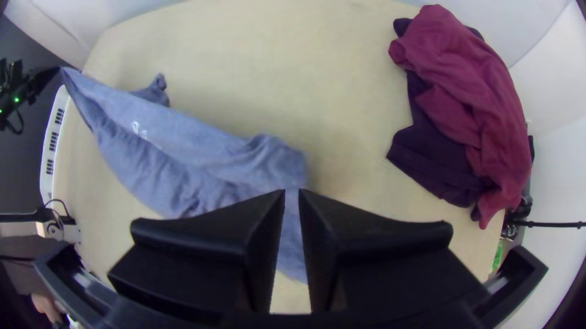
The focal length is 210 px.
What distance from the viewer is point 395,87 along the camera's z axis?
270 mm

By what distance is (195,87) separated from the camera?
31.6 centimetres

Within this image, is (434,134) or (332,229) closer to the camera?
(332,229)

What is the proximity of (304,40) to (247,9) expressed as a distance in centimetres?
14.9

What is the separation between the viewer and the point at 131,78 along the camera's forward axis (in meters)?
0.357

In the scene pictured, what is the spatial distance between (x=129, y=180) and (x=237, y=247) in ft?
1.120

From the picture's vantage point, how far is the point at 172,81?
0.329 metres

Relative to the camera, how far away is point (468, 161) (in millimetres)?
195

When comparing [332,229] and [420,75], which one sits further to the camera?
[420,75]

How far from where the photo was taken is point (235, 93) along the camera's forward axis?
0.301 meters

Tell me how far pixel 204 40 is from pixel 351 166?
33.8cm

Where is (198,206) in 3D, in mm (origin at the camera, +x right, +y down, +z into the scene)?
(-126, 89, 249)

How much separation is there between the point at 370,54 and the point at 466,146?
0.193 m

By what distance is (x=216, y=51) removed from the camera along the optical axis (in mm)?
329

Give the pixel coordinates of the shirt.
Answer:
(170, 152)

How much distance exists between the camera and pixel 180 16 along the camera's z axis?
1.245 ft

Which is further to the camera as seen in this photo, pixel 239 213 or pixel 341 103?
pixel 341 103

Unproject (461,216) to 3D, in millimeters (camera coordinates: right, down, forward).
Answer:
(239, 110, 213)
